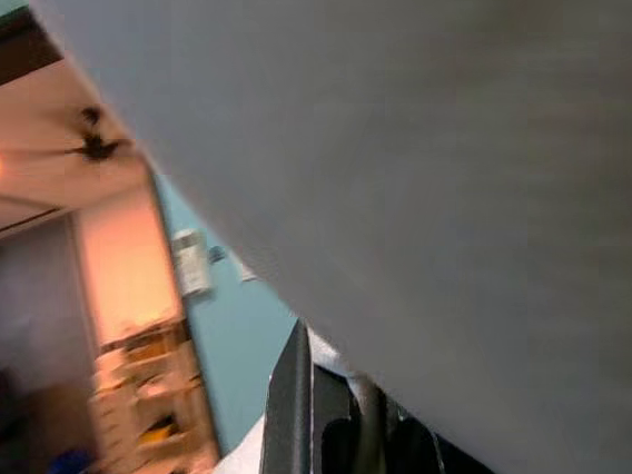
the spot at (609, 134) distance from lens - 2.9 in
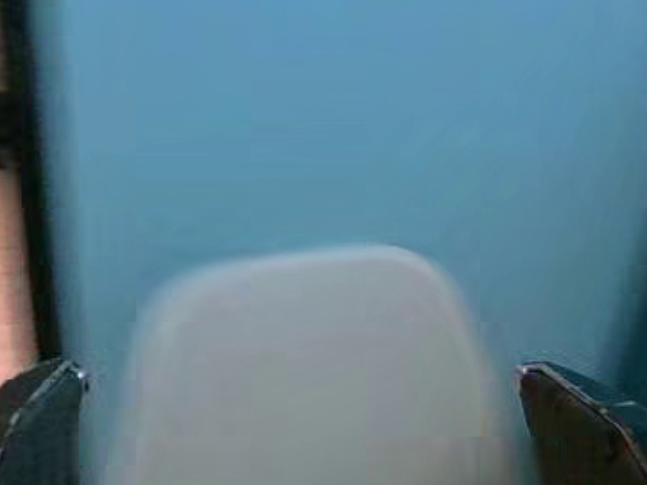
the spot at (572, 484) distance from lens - 3.7 in
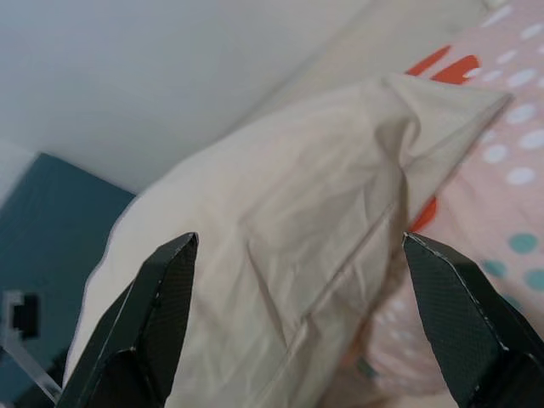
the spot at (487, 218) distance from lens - 9.2 in
